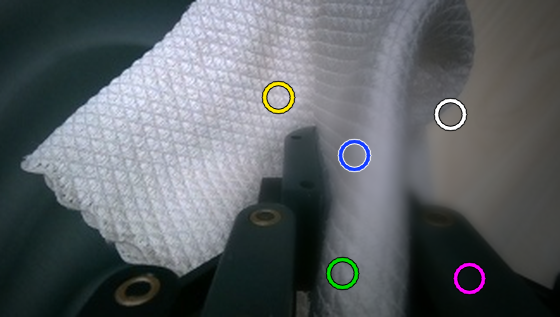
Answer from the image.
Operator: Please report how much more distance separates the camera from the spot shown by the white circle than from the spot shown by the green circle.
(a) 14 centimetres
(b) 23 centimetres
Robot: b
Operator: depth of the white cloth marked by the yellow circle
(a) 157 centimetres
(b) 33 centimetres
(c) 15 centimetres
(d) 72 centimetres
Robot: c
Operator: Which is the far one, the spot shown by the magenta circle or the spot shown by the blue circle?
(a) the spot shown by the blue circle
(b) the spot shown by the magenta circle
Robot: a
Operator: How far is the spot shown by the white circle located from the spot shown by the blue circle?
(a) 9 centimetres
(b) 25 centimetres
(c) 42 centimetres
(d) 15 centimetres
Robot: b
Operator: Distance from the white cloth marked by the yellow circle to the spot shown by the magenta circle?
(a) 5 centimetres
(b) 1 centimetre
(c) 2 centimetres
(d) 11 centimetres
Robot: d
